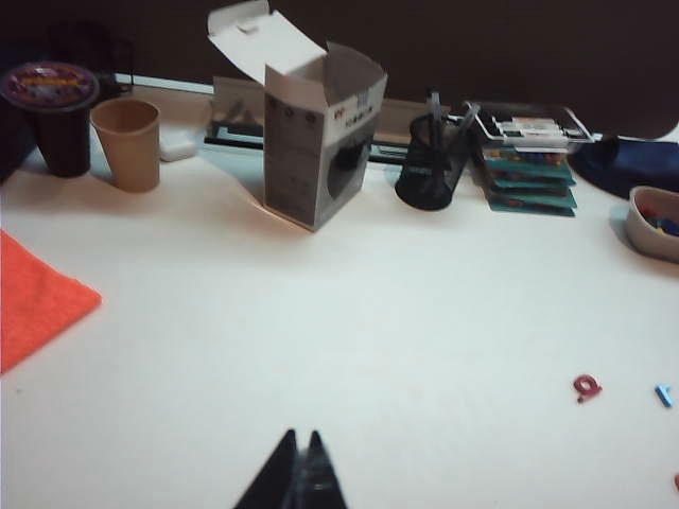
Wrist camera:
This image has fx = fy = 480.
How far is the orange cloth located at (37,302) from the paper cup located at (128,143)?

195 millimetres.

how big is the paper cup located at (128,143) lengthwise

111 millimetres.

Range to the paper cup located at (128,143)?

543 millimetres.

what depth is the orange cloth located at (37,302) at

465 millimetres.

